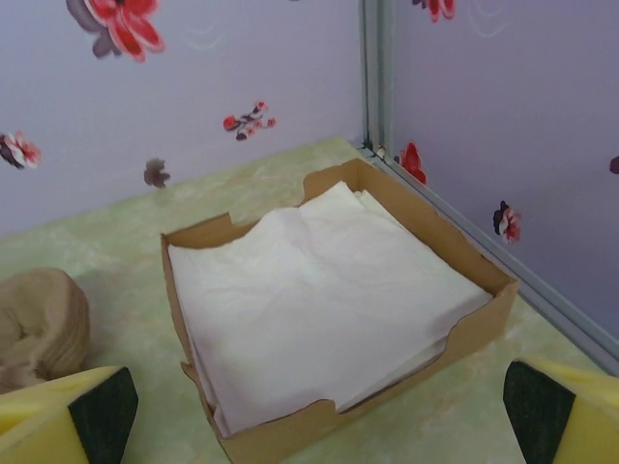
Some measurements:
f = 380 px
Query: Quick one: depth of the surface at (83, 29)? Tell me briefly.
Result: Maybe 37.8 centimeters.
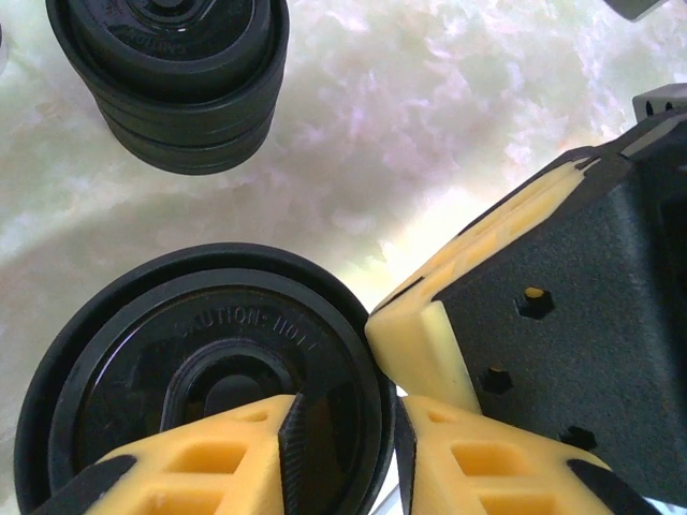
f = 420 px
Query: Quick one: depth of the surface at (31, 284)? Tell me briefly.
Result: Maybe 19.3 centimeters.
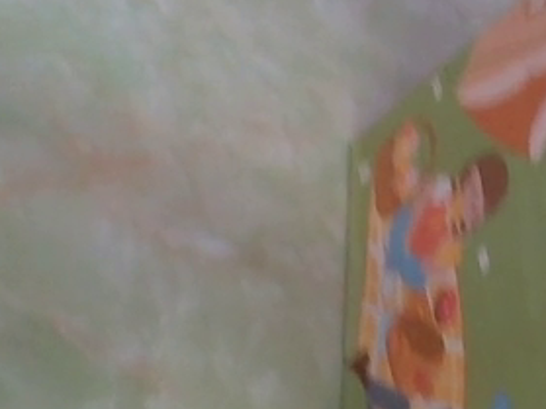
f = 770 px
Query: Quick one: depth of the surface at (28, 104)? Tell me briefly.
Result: Maybe 30.4 centimeters.
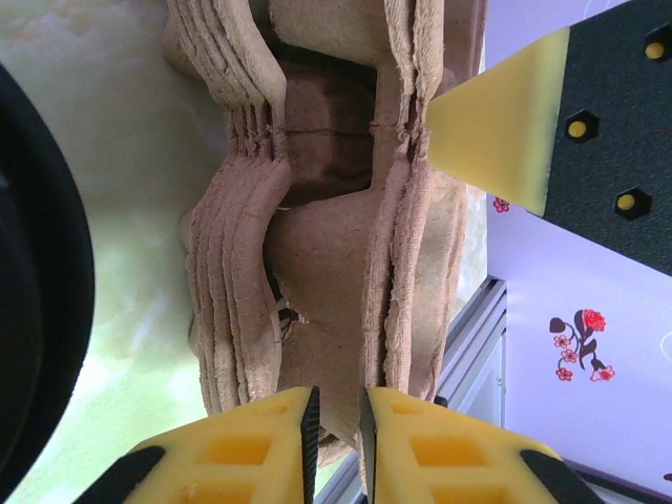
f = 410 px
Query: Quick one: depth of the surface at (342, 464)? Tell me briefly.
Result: Maybe 27.0 centimeters.
